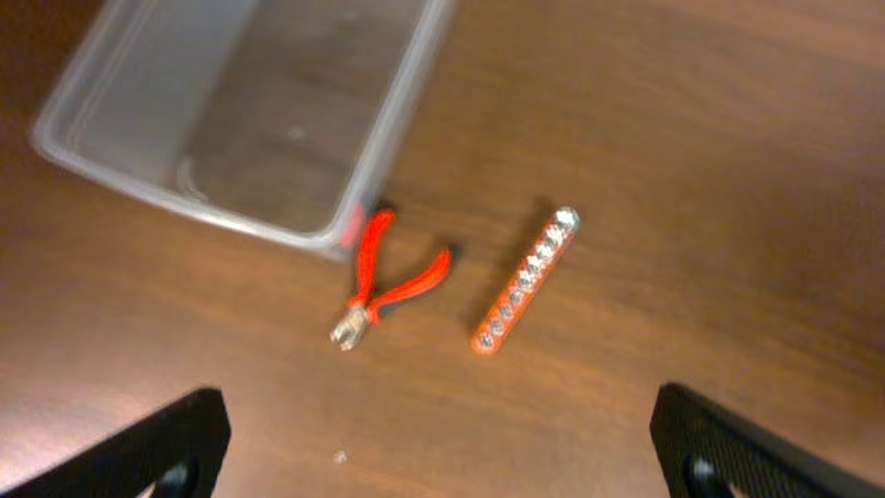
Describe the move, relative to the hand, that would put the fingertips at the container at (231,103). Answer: Left 17.9 centimeters; up 1.9 centimeters; forward 31.8 centimeters.
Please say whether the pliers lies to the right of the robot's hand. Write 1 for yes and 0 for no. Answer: 0
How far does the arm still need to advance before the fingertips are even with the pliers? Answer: 20.7 centimeters.
